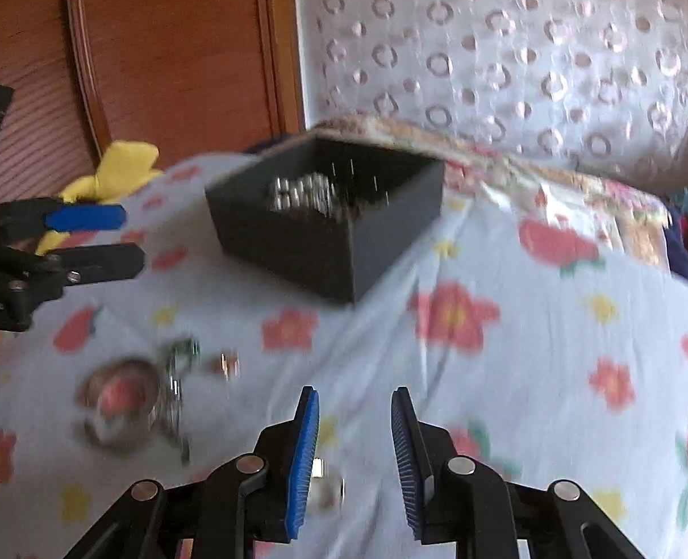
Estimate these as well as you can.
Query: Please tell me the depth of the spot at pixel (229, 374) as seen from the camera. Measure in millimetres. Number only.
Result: 176
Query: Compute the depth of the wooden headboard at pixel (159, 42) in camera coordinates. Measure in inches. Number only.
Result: 28.0
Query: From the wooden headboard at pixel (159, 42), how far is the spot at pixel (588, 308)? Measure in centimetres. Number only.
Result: 109.9
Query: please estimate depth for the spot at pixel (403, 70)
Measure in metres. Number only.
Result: 1.744
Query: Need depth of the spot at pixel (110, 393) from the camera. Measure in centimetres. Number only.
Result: 16.7
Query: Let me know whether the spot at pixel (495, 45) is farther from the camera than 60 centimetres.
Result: yep
